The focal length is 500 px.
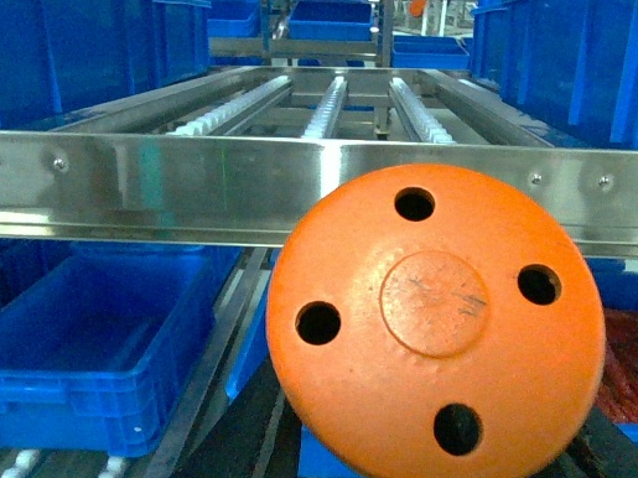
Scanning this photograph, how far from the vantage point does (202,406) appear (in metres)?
0.882

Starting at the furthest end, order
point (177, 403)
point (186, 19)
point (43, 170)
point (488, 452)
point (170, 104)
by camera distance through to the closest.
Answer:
point (186, 19), point (177, 403), point (170, 104), point (43, 170), point (488, 452)

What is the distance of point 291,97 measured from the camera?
123.7cm

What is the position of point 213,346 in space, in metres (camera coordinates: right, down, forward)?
(-0.215, 0.221, 1.040)

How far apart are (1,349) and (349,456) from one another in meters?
1.007

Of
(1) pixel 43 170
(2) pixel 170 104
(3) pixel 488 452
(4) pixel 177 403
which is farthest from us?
(4) pixel 177 403

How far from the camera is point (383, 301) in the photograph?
0.066m

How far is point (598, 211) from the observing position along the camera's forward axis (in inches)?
16.18

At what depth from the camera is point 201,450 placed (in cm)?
6.8

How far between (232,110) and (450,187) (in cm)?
74.7

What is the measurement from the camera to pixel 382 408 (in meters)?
0.064

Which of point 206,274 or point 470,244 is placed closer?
point 470,244

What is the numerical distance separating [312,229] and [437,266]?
0.059ft

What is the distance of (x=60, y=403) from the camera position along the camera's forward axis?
737 millimetres

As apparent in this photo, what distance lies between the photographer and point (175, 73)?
997 millimetres

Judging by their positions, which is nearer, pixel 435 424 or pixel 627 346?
pixel 435 424

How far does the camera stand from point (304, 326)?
0.070 metres

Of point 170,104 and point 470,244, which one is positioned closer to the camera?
point 470,244

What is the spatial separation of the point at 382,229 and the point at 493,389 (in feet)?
0.083

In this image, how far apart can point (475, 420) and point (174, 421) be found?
867 mm

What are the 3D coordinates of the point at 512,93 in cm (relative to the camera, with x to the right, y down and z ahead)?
(29.6, -22.3, 74.2)

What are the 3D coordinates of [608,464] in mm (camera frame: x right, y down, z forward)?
(38, 29, 63)

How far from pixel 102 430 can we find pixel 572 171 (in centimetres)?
74.3
